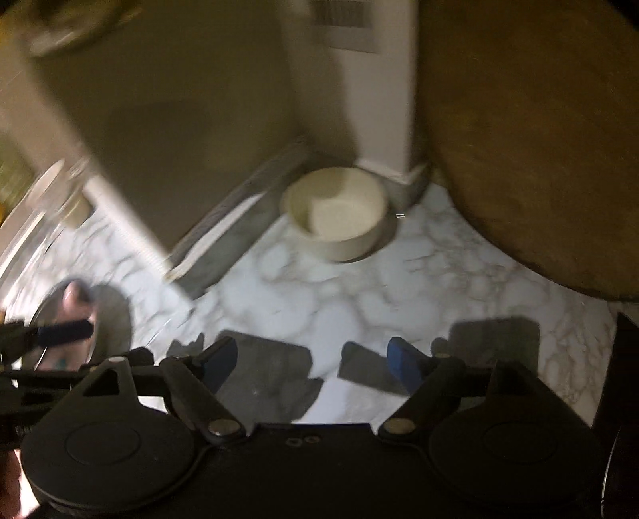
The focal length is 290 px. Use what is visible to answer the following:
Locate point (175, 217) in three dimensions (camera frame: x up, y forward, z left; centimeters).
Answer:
(5.5, 28.3, 14.3)

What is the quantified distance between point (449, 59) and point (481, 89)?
0.118 ft

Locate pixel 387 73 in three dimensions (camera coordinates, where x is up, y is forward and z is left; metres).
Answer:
(0.192, 0.236, -0.072)

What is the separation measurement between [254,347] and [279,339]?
29 millimetres

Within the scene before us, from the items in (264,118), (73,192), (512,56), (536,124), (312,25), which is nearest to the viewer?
(512,56)

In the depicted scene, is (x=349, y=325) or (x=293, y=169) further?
(x=293, y=169)

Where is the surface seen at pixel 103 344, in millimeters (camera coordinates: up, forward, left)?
(-105, 332, 296)

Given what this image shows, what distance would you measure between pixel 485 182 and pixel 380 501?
30.2 cm

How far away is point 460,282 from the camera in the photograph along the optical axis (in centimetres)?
31.2

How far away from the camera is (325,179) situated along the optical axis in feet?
1.191

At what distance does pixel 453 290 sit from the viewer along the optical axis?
30.7cm

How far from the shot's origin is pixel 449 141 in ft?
0.819

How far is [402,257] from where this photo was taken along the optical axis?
339 mm

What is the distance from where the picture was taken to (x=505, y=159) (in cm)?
21.8

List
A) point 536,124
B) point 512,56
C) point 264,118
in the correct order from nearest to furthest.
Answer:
point 512,56 → point 536,124 → point 264,118

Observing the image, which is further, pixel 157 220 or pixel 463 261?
pixel 463 261

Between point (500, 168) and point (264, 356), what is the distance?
0.305m

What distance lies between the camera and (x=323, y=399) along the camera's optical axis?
0.269 metres

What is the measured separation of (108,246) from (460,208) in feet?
1.860

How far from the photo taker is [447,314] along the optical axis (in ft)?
0.968

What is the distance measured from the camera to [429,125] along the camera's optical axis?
253 millimetres

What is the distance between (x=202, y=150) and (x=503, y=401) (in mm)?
305

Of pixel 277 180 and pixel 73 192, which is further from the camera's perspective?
pixel 73 192
